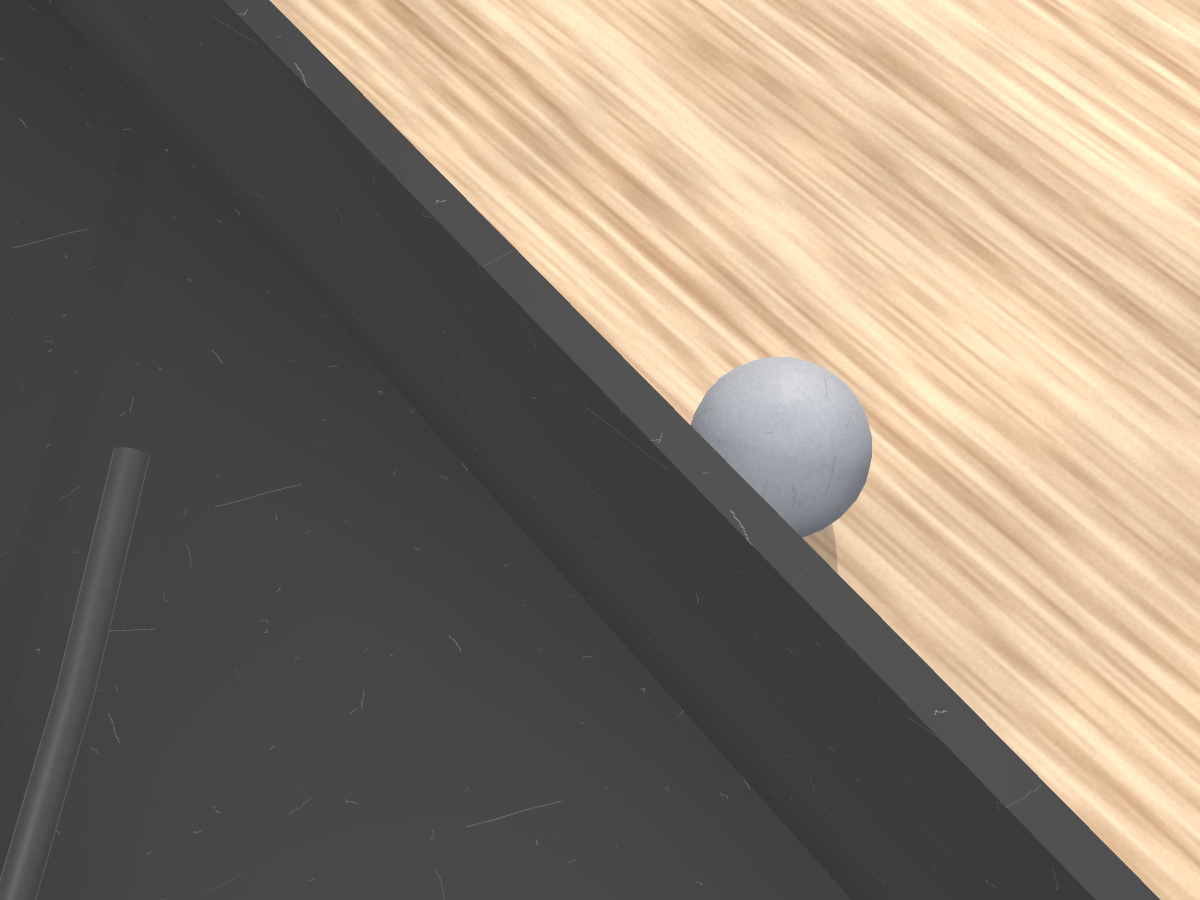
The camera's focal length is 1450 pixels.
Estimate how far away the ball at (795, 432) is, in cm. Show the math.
True size ~ 3.2 cm
Opposite edges: (733, 370), (858, 495)
Size in the image = sqrt((858 - 733)**2 + (495 - 370)**2) = 177 px
Distance = focal length * true size / size in the image = 1450 * 3.2 / 177 = 26.2 cm
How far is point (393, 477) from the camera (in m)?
0.29
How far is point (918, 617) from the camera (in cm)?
27.2
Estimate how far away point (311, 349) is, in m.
0.30
